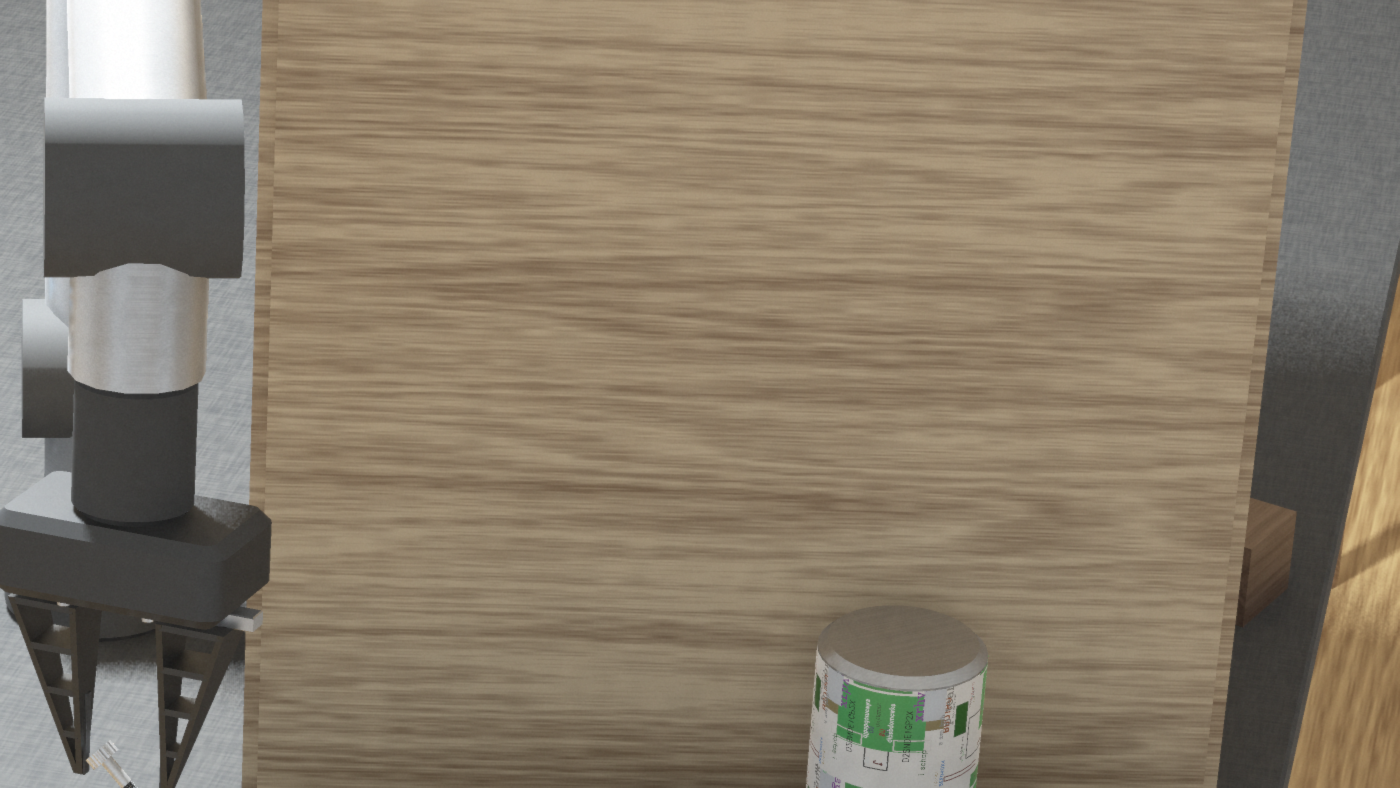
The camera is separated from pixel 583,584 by 7.6 feet.
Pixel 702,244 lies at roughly 7.4 feet from the camera.
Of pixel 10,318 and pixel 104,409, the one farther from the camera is pixel 10,318.
